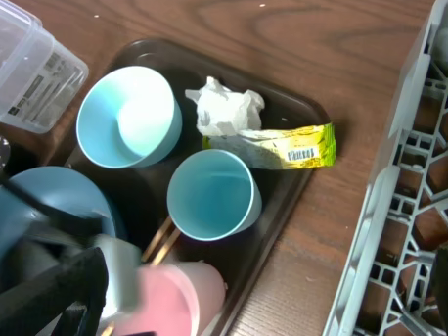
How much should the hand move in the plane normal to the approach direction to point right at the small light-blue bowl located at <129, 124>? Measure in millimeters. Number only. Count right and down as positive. -180, 56
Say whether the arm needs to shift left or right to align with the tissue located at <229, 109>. left
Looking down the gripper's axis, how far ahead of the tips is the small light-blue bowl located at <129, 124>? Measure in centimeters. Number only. 30.7
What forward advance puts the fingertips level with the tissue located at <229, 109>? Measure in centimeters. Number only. 26.7
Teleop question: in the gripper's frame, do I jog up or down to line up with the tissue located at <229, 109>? down
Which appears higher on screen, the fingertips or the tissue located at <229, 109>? the tissue located at <229, 109>
